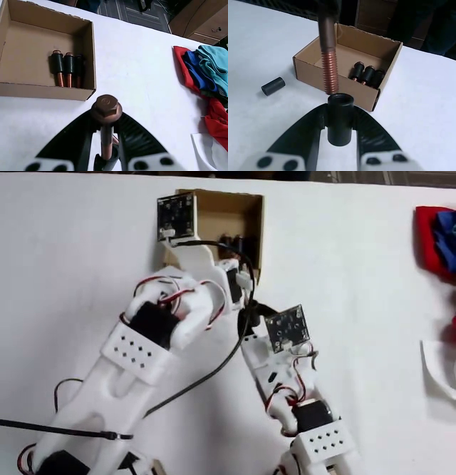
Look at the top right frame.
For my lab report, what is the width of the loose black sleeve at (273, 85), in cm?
1.8 centimeters
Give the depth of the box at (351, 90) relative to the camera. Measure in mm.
255 millimeters
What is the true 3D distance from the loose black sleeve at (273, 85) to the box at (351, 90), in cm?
12.9 centimeters
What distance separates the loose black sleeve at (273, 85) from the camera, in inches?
10.5 inches
